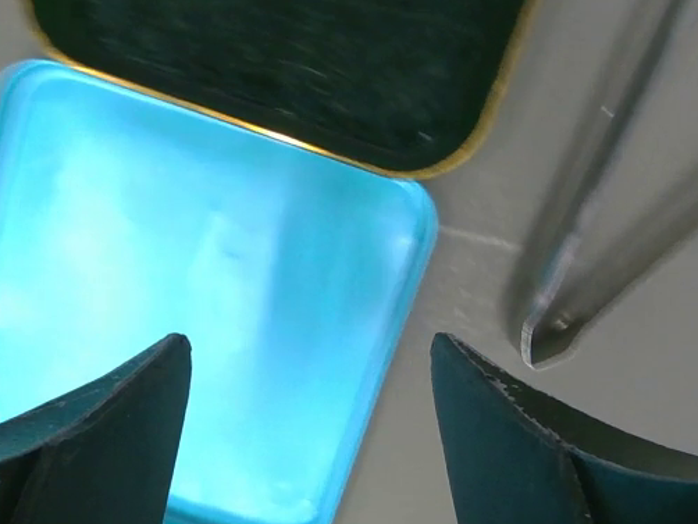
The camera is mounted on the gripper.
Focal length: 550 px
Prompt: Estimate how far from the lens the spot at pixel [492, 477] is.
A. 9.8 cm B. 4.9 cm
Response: A. 9.8 cm

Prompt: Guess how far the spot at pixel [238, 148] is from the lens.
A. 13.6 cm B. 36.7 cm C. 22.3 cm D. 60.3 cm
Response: C. 22.3 cm

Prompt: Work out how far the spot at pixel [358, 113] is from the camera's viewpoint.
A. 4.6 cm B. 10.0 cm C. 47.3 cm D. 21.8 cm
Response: D. 21.8 cm

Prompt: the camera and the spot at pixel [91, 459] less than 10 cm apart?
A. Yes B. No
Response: A. Yes

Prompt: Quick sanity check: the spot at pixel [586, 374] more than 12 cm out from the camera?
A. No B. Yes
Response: B. Yes

